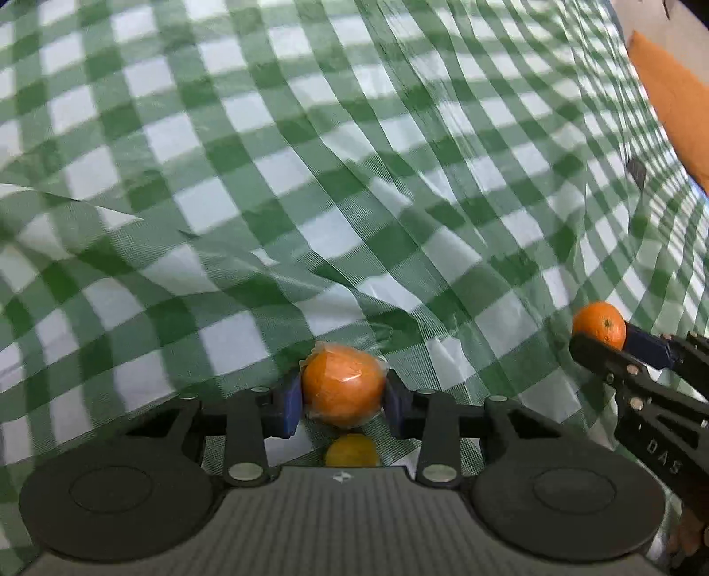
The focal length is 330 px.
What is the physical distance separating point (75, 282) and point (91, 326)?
31mm

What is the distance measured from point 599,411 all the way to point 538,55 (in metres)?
0.407

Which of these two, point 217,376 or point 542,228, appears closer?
point 217,376

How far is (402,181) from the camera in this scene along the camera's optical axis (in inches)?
9.39

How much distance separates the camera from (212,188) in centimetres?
19.4

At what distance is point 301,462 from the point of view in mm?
150

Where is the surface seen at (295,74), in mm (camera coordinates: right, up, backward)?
(-40, 183, -225)

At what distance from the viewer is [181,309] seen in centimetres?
17.4

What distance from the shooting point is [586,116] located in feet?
0.916

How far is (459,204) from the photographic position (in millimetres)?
243

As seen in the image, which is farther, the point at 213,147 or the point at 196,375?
the point at 213,147

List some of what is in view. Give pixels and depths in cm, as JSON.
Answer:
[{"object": "green-and-white checked cloth", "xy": [311, 177], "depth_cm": 22.4}, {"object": "small yellow fruit", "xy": [350, 449], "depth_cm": 13.8}, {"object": "mandarin", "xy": [600, 325], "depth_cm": 14.6}]

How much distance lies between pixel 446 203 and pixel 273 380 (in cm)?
17.6

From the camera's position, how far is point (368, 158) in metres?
0.238

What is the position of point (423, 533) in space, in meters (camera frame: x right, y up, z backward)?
(0.013, -0.040, -0.043)

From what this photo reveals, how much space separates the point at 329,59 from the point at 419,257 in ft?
0.626

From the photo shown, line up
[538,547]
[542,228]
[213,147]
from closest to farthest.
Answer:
[538,547], [213,147], [542,228]

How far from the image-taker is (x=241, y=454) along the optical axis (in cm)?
6.5
